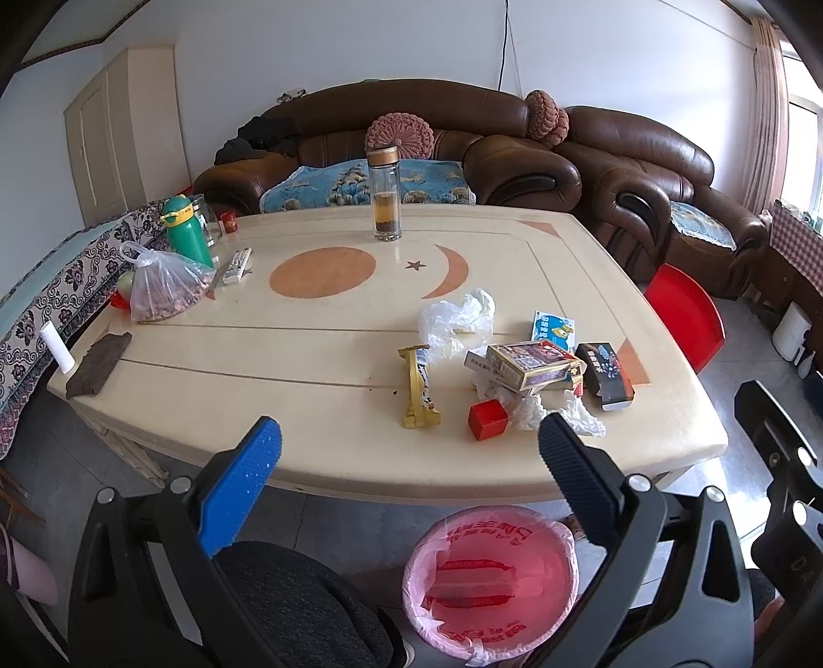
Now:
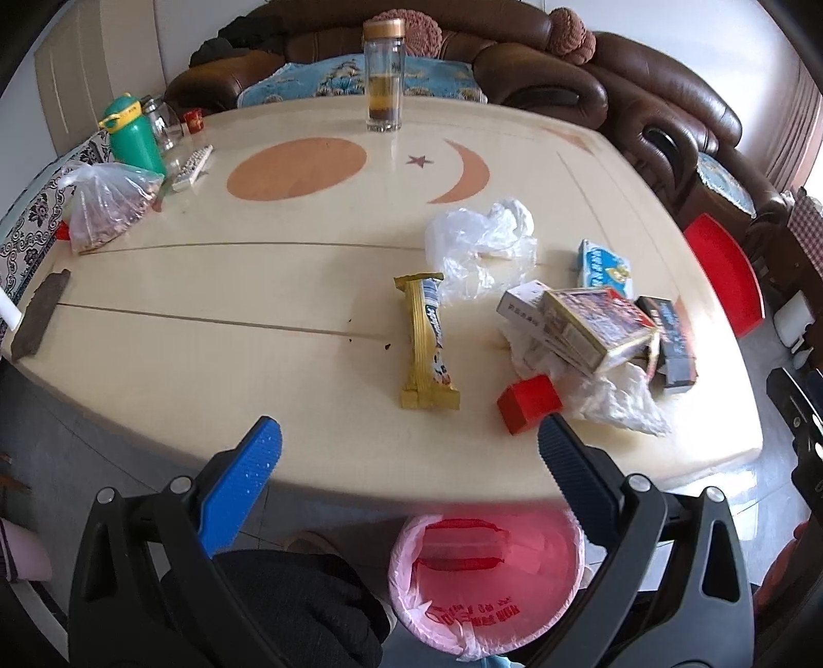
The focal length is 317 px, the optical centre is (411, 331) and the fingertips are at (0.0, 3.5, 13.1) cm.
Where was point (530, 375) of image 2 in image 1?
[486, 400]
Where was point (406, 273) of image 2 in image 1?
[406, 346]
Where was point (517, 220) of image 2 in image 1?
[482, 304]
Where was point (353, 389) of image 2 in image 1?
[372, 417]
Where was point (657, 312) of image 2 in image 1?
[593, 352]
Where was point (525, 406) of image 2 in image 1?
[482, 419]
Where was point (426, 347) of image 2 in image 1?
[418, 388]
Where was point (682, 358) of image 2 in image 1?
[615, 381]
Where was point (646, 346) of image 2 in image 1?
[568, 372]
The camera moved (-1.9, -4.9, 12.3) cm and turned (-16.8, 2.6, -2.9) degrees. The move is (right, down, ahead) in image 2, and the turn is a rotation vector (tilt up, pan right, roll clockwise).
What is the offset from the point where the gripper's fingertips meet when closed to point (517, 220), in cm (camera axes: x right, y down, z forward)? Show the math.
Same point in image 1: (482, 304)
Lens distortion: too large to triangulate
Estimated depth ~ 28.1 cm
Right of the camera ~ 10.2 cm
Down from the camera ~ -10.7 cm
From the fingertips = (right, down, depth) - fingertips = (10.2, -10.7, 28.1) - (0.0, 3.5, 13.1) = (10.2, -14.2, 15.0) cm
Between the fingers? no
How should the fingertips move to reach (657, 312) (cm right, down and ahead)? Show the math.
Same point in image 1: (593, 352)
Lens distortion: too large to triangulate
Estimated depth ~ 23.4 cm
Right of the camera ~ 23.3 cm
Down from the camera ~ -1.8 cm
From the fingertips = (right, down, depth) - fingertips = (23.3, -1.8, 23.4) - (0.0, 3.5, 13.1) = (23.3, -5.3, 10.3) cm
Between the fingers? no
